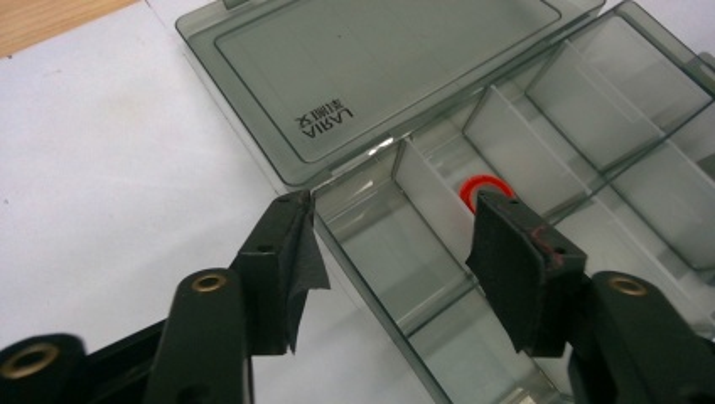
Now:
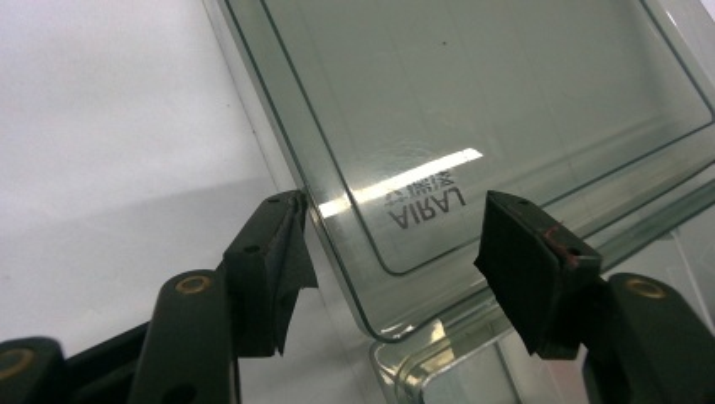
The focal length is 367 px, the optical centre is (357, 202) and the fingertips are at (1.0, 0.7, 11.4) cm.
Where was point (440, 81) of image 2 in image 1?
[336, 55]
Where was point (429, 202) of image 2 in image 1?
[328, 120]
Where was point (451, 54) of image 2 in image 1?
[345, 41]
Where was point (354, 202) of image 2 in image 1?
[281, 131]
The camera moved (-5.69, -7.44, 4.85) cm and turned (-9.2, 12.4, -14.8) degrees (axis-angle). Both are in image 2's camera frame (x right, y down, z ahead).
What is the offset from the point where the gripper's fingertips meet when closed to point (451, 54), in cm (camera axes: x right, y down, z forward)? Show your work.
Same point in image 1: (345, 41)
Lens distortion: small
Without the rotation = (345, 41) rotated by (9.2, -12.4, 14.8) degrees = (315, -47)
Shift in x = 315 - 451 = -136 px
Pixels from centre = 315 - 357 = -42 px
Depth = (focal length * move right - pixels from centre * move ahead) / shift = (367 * (-5.69) - (-42) * 4.85) / (-136) = (-2088.23 - (-203.7)) / (-136) = -1884.53 / (-136) = 13.9 cm
Right of the camera = (x - centre x) * depth / focal length = (451 - 357) * 13.9 / 367 = 3.6 cm
Down from the camera = (y - centre y) * depth / focal length = (54 - 202) * 13.9 / 367 = -5.6 cm
Offset = (right, down, depth) - fingertips = (3.6, -5.6, 13.9) - (1.0, 0.7, 11.4) = (2.6, -6.3, 2.5) cm
Between the fingers? no
